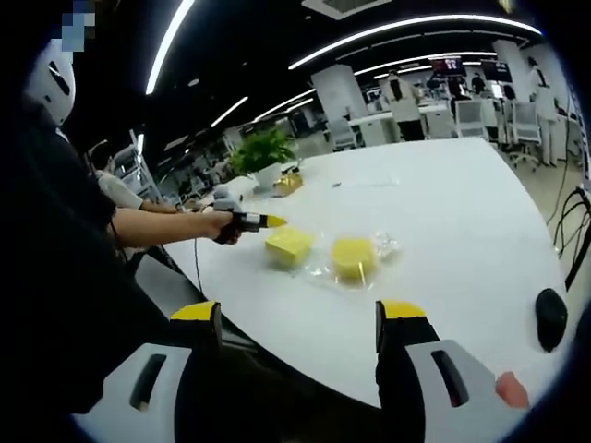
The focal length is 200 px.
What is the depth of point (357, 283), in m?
0.315
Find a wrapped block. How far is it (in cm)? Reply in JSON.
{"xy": [352, 257], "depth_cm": 32.5}
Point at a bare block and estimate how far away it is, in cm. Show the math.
Location: (288, 245)
Opposite edges: (276, 257), (302, 231)
Size in the image = sqrt((302 - 276)^2 + (257 - 231)^2) = 37 px
Actual size: about 8.6 cm
Depth = focal length * actual size / size in the image = 200 * 8.6 / 37 = 46.5 cm
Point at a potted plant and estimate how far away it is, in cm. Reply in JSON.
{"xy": [263, 149], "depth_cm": 93.7}
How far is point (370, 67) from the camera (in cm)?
428.4
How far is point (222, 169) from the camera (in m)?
5.167
